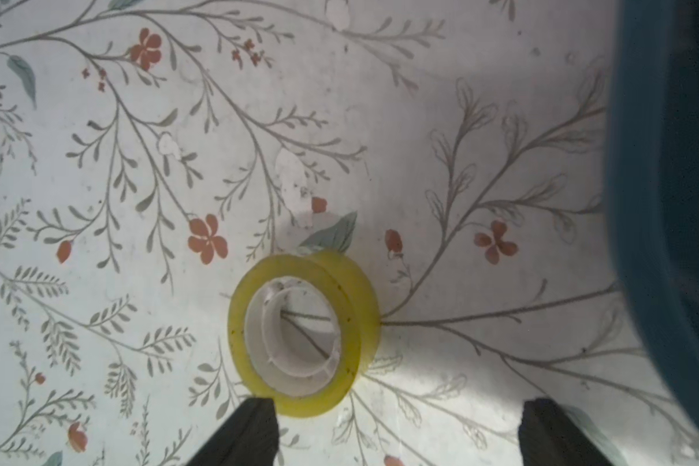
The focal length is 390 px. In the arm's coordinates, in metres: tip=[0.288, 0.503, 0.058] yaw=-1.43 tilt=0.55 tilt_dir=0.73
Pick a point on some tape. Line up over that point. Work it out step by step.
Tape: at (299, 357)
Going straight down, the gripper lands at: (434, 362)
Gap right in the picture ≈ -0.048 m
Gap up in the picture ≈ -0.001 m
Picture right, in the arm's axes = (cos(yaw), sin(yaw)) = (cos(-1.43), sin(-1.43)) = (0.140, -0.990)
Picture up, in the arm's axes = (-sin(yaw), cos(yaw)) = (0.990, 0.140)
Move = gap right × picture right + gap up × picture up = -0.048 × (0.140, -0.990) + (-0.001) × (0.990, 0.140) = (-0.008, 0.047) m
Goal = tip + move = (0.288, 0.503) + (-0.008, 0.047) = (0.280, 0.550) m
Distance to move = √((-0.008)² + 0.047²) = 0.048 m
Lined up before moving (within 0.02 m)? 0.048 ≥ 0.02, so no
